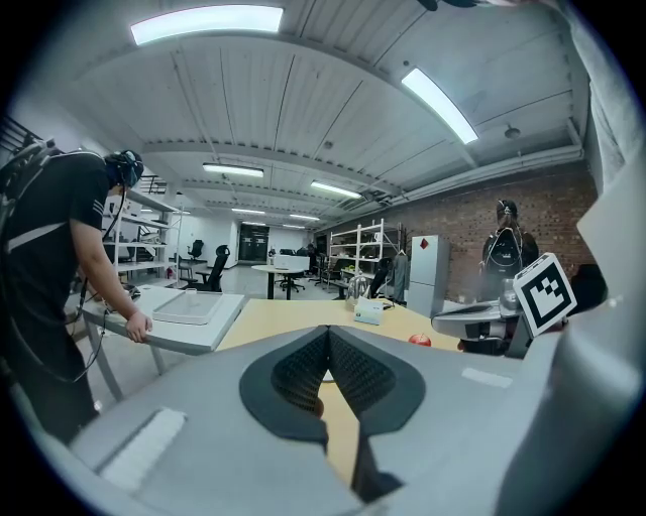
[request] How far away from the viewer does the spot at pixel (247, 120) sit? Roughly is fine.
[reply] 63in or so.
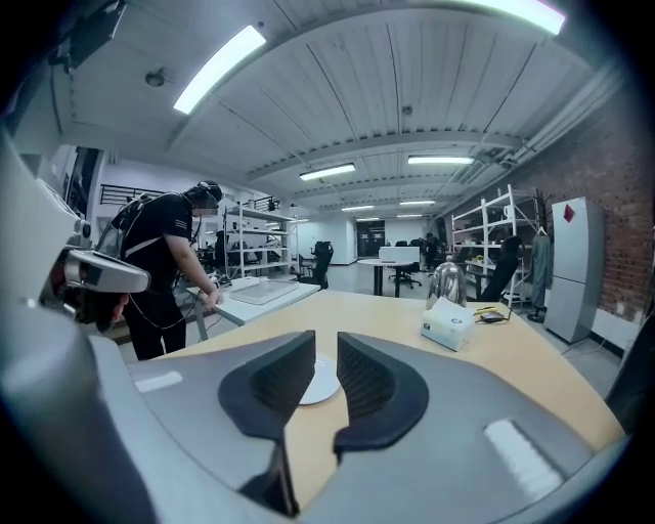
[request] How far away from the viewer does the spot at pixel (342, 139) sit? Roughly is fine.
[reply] 90in or so.
